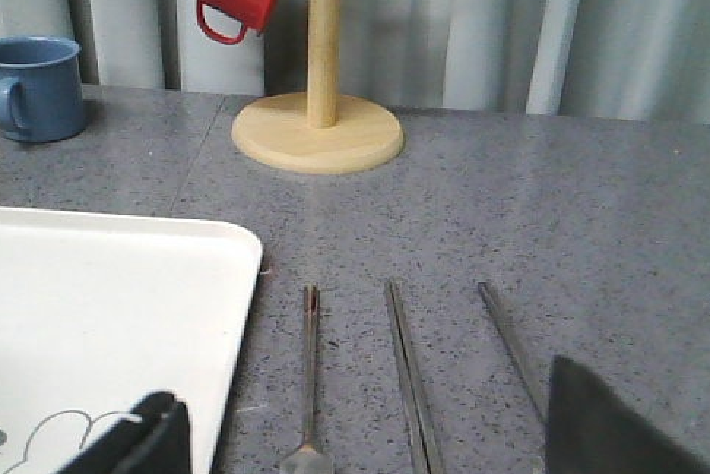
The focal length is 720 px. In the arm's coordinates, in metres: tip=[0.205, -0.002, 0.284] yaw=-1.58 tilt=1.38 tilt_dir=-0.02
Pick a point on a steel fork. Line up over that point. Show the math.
Steel fork: at (307, 457)
Spot straight below the gripper: below the picture
Error right in the picture: about -0.026 m
Error up in the picture: about 0.148 m
Picture right, in the arm's axes = (cos(yaw), sin(yaw)) = (cos(-1.58), sin(-1.58)) = (-0.009, -1.000)
Picture up, in the arm's axes = (-sin(yaw), cos(yaw)) = (1.000, -0.009)
Move = error right * picture right + error up * picture up = -0.026 * (-0.009, -1.000) + 0.148 * (1.000, -0.009) = (0.148, 0.025) m
Goal = tip + move = (0.205, -0.002) + (0.148, 0.025) = (0.353, 0.023) m
Length of the move = sqrt(0.148^2 + 0.025^2) = 0.150 m
Lined up before the move (within 0.02 m)? 0.150 >= 0.02, so no
